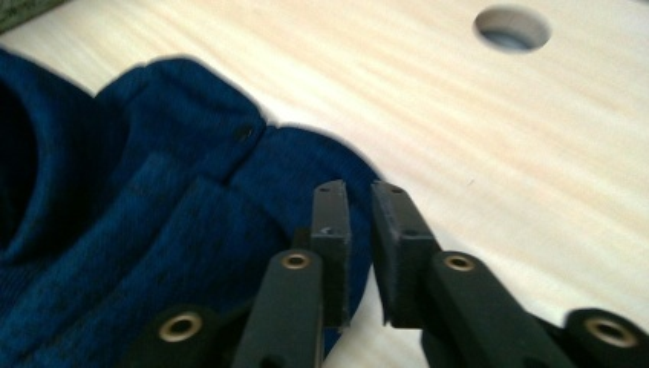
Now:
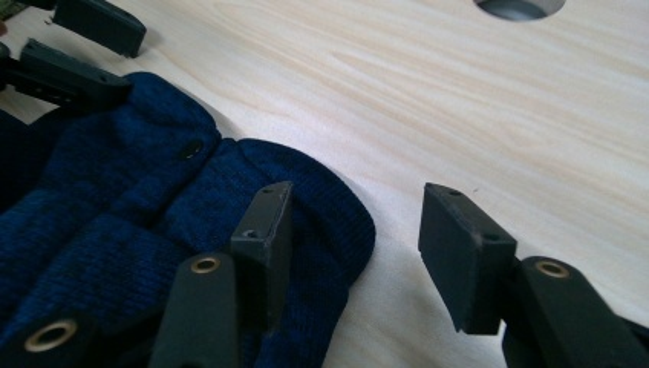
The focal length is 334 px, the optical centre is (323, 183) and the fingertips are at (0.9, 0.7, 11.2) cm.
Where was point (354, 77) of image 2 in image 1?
[375, 84]
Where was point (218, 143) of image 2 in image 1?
[264, 128]
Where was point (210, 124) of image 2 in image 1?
[256, 114]
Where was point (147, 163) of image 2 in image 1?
[211, 140]
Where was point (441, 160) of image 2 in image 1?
[445, 156]
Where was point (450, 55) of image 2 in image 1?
[455, 74]
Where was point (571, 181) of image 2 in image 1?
[543, 182]
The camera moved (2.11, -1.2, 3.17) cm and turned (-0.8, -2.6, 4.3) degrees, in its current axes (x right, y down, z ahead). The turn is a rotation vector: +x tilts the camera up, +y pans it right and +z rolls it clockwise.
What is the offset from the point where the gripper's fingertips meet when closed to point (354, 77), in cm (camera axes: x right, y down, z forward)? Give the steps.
Same point in image 1: (375, 84)
Lens distortion: small
Without the rotation = (375, 84) rotated by (0.8, 2.6, -4.3) degrees = (383, 74)
Disparity in x = 383 - 354 = 29 px
Pixels from centre = 383 - 323 = 60 px
Depth = (focal length · move right - pixels from centre · move ahead) / disparity = (334 · 2.11 - 60 · 3.17) / 29 = (704.74 - 190.2) / 29 = 514.54 / 29 = 17.7 cm
Right of the camera = (x - centre x) · depth / focal length = (354 - 323) · 17.7 / 334 = 1.6 cm
Down from the camera = (y - centre y) · depth / focal length = (77 - 183) · 17.7 / 334 = -5.6 cm
From the fingertips = (right, down, depth) - fingertips = (1.6, -5.6, 17.7) - (0.9, 0.7, 11.2) = (0.7, -6.3, 6.5) cm
Between the fingers? no
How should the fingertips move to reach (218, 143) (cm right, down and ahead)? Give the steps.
Same point in image 1: (264, 128)
Lens distortion: small
Without the rotation = (264, 128) rotated by (0.8, 2.6, -4.3) degrees = (275, 128)
Disparity in x = 275 - 218 = 57 px
Pixels from centre = 275 - 323 = -48 px
Depth = (focal length · move right - pixels from centre · move ahead) / disparity = (334 · 2.11 - (-48) · 3.17) / 57 = (704.74 - (-152.16)) / 57 = 856.9 / 57 = 15.0 cm
Right of the camera = (x - centre x) · depth / focal length = (218 - 323) · 15.0 / 334 = -4.7 cm
Down from the camera = (y - centre y) · depth / focal length = (143 - 183) · 15.0 / 334 = -1.8 cm
From the fingertips = (right, down, depth) - fingertips = (-4.7, -1.8, 15.0) - (0.9, 0.7, 11.2) = (-5.6, -2.5, 3.8) cm
Between the fingers? no
